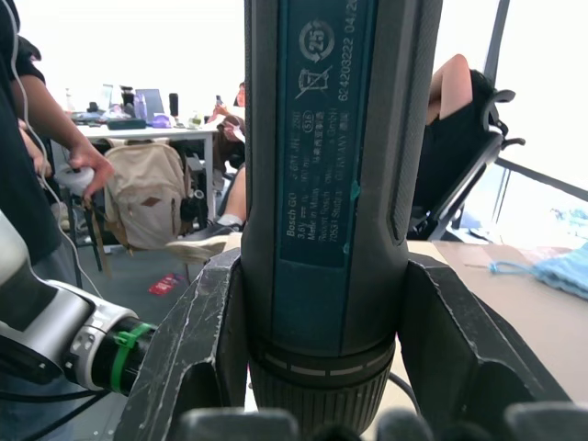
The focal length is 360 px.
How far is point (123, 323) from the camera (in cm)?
27.7
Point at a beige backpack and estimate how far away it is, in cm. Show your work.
Pixel: (148, 207)
Opposite edges: (147, 143), (147, 249)
Apparent size = 249 - 143 = 106 px
Actual size ≈ 38.6 cm
Distance from the camera = focal length · actual size / apparent size = 360 · 38.6 / 106 = 131.1 cm
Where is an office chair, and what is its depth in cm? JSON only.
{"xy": [492, 138], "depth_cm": 111.3}
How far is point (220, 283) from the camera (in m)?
0.073
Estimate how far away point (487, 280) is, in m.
0.560
